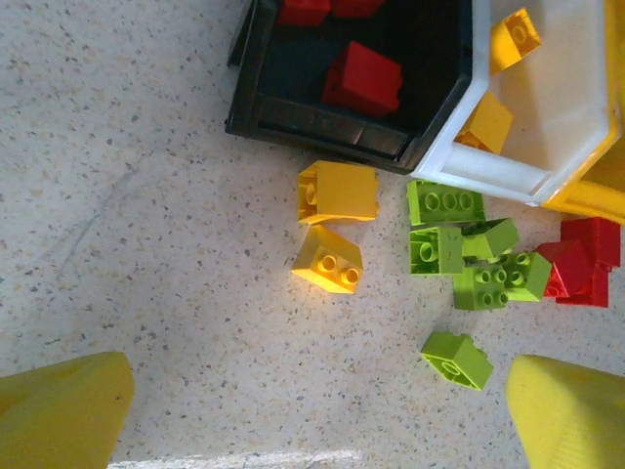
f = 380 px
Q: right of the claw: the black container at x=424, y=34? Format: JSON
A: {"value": true}
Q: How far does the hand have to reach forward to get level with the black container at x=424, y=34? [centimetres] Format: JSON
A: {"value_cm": 20.1}
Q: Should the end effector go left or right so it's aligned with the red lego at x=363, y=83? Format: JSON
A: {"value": "right"}
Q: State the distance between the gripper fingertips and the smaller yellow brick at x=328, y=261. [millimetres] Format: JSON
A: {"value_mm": 120}
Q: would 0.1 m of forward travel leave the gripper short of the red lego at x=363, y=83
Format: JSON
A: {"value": true}
